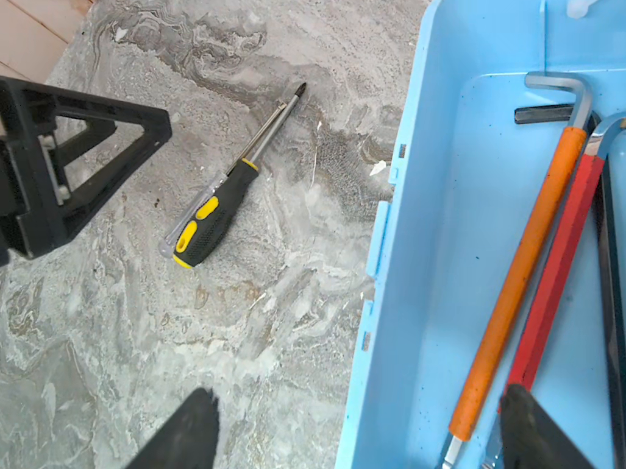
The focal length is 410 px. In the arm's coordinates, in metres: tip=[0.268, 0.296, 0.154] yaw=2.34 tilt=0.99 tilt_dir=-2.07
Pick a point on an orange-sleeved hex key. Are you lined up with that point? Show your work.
Orange-sleeved hex key: at (502, 319)
Where the gripper would land, going straight down: (455, 399)
Gap right in the picture ≈ 0.028 m
Gap up in the picture ≈ 0.033 m
Picture right, in the arm's axes = (cos(yaw), sin(yaw)) = (cos(2.34), sin(2.34)) = (-0.696, 0.718)
Picture up, in the arm's axes = (-sin(yaw), cos(yaw)) = (-0.718, -0.696)
Move = gap right · picture right + gap up · picture up = 0.028 · (-0.696, 0.718) + 0.033 · (-0.718, -0.696) = (-0.043, -0.003) m
Target = tip + move = (0.268, 0.296) + (-0.043, -0.003) = (0.225, 0.293) m
Distance to move = √((-0.043)² + (-0.003)²) = 0.043 m
Lined up (within 0.02 m)? 0.043 ≥ 0.02, so no
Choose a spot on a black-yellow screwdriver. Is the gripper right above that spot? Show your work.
Black-yellow screwdriver: at (209, 223)
Where the gripper would land, going straight down: (455, 399)
Gap right in the picture ≈ -0.157 m
Gap up in the picture ≈ 0.105 m
Picture right, in the arm's axes = (cos(yaw), sin(yaw)) = (cos(2.34), sin(2.34)) = (-0.696, 0.718)
Picture up, in the arm's axes = (-sin(yaw), cos(yaw)) = (-0.718, -0.696)
Move = gap right · picture right + gap up · picture up = -0.157 · (-0.696, 0.718) + 0.105 · (-0.718, -0.696) = (0.034, -0.186) m
Target = tip + move = (0.268, 0.296) + (0.034, -0.186) = (0.302, 0.110) m
Distance to move = √(0.034² + (-0.186)²) = 0.189 m
Lined up (within 0.02 m)? 0.189 ≥ 0.02, so no
